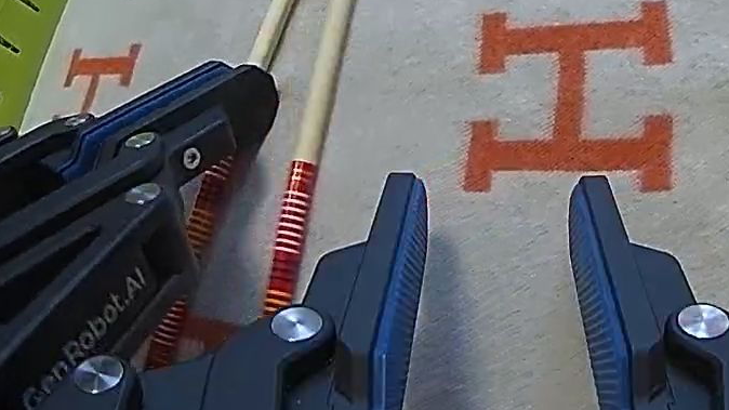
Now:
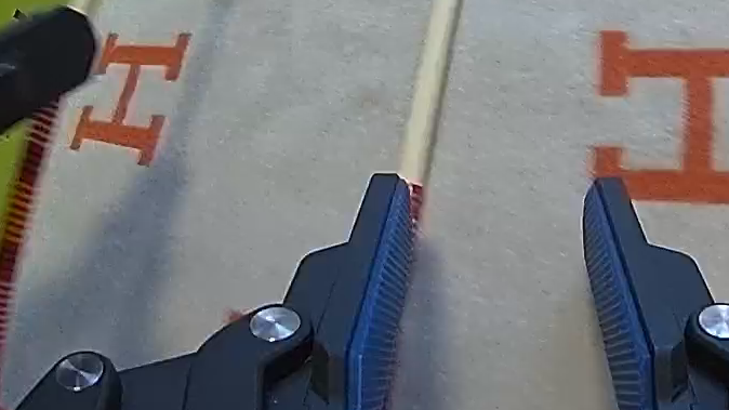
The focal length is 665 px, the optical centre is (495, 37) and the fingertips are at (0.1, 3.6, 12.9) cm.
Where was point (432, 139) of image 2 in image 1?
[325, 122]
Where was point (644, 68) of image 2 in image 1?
[520, 46]
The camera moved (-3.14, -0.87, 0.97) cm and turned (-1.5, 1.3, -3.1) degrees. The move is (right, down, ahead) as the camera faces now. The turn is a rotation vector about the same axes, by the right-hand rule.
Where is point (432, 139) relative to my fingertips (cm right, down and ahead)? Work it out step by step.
In image 1: (325, 122)
Lens distortion: small
Corrected for the turn = (325, 122) rotated by (1.5, -1.3, 3.1) degrees = (305, 95)
Shift in x = 305 − 432 = -127 px
Pixels from centre = 305 − 495 = -190 px
Depth = (focal length × move right − pixels from centre × move ahead) ÷ shift = (665 × (-3.14) − (-190) × 0.97) ÷ (-127) = (-2088.1 − (-184.3)) ÷ (-127) = -1903.8 ÷ (-127) = 15.0 cm
Right of the camera = (x − centre x) × depth ÷ focal length = (432 − 495) × 15.0 ÷ 665 = -1.4 cm
Down from the camera = (y − centre y) × depth ÷ focal length = (139 − 37) × 15.0 ÷ 665 = 2.3 cm
Offset = (right, down, depth) − fingertips = (-1.4, 2.3, 15.0) − (0.1, 3.6, 12.9) = (-1.5, -1.3, 2.1) cm
Would closing now pinch that exact spot? no
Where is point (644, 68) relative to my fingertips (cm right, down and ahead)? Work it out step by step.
In image 1: (520, 46)
Lens distortion: small
Corrected for the turn = (520, 46) rotated by (1.5, -1.3, 3.1) degrees = (505, 30)
Shift in x = 505 − 644 = -139 px
Pixels from centre = 505 − 495 = 10 px
Depth = (focal length × move right − pixels from centre × move ahead) ÷ shift = (665 × (-3.14) − 10 × 0.97) ÷ (-139) = (-2088.1 − 9.7) ÷ (-139) = -2097.8 ÷ (-139) = 15.1 cm
Right of the camera = (x − centre x) × depth ÷ focal length = (644 − 495) × 15.1 ÷ 665 = 3.4 cm
Down from the camera = (y − centre y) × depth ÷ focal length = (68 − 37) × 15.1 ÷ 665 = 0.7 cm
Offset = (right, down, depth) − fingertips = (3.4, 0.7, 15.1) − (0.1, 3.6, 12.9) = (3.3, -2.9, 2.2) cm
Would closing now pinch that exact spot? no
